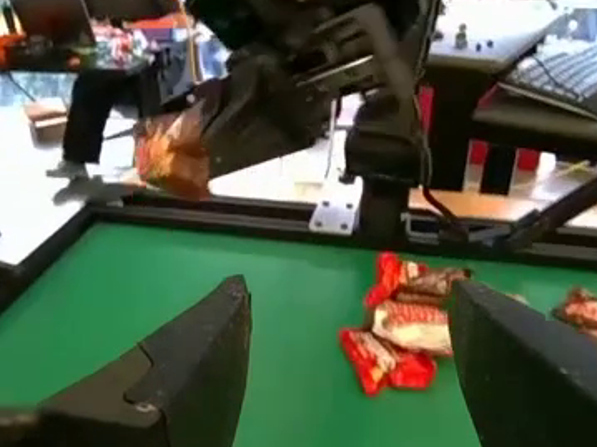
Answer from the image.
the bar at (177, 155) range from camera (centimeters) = 26.7
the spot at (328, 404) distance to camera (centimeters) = 42.6
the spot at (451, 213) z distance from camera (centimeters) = 64.4
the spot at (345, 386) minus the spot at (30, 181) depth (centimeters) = -230.6
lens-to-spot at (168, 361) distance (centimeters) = 7.1
